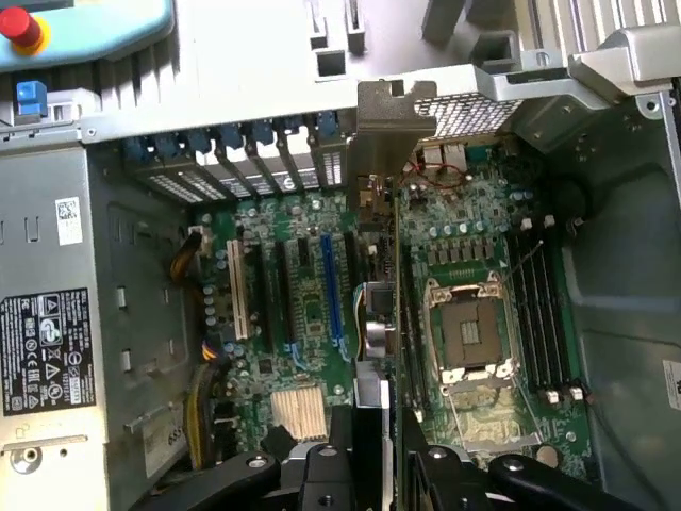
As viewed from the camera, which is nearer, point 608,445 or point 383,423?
point 383,423

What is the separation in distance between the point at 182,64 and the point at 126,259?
0.246 metres

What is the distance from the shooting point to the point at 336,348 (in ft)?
1.212

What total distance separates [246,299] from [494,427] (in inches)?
9.58

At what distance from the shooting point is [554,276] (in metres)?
0.370

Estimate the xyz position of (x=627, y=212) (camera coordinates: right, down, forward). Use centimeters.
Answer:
(19.1, -3.2, 27.5)

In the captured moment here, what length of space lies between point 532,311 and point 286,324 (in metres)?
0.217

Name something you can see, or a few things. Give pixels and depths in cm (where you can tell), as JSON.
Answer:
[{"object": "motherboard", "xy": [299, 309], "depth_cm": 37.4}, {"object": "gpu", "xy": [393, 128]}]

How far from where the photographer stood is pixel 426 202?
1.228 feet

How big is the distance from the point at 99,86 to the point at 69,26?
54 mm

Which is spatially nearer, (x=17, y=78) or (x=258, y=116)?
(x=258, y=116)

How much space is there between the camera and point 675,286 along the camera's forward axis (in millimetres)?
239

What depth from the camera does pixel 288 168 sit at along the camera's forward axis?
1.018 ft

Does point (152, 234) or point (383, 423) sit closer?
point (383, 423)

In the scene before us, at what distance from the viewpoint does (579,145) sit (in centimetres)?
31.0

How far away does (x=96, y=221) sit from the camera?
238mm

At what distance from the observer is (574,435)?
1.177ft

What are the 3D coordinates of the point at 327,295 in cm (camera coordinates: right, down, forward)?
(-1.1, 3.1, 37.4)
